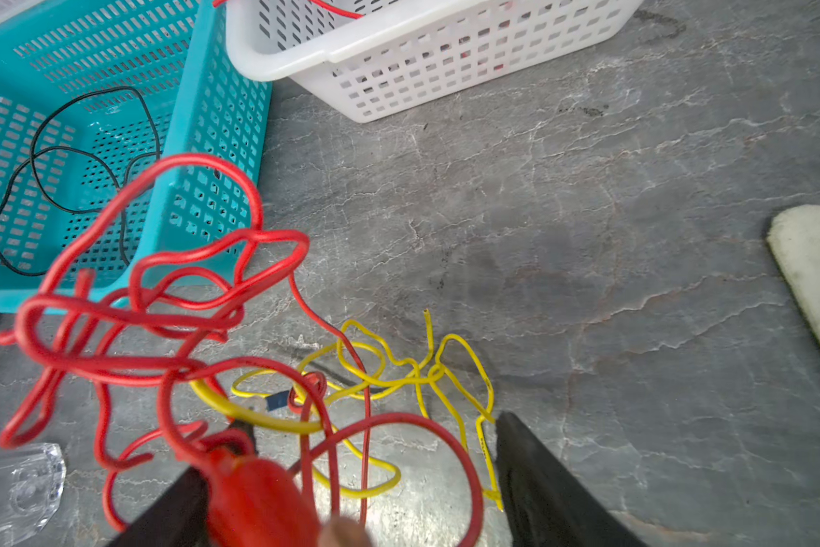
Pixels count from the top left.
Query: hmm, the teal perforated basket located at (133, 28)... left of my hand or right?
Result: Left.
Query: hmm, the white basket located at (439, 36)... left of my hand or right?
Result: Right.
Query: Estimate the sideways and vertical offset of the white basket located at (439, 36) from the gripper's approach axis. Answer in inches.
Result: Right by 1.4 in, up by 4.0 in.
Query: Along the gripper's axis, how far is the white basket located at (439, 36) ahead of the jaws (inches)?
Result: About 5.5 in.
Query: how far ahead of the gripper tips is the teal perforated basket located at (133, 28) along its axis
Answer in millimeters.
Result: About 291 mm.
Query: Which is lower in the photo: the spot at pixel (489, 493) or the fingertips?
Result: The spot at pixel (489, 493).
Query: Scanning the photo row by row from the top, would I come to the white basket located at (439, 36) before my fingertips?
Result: Yes.
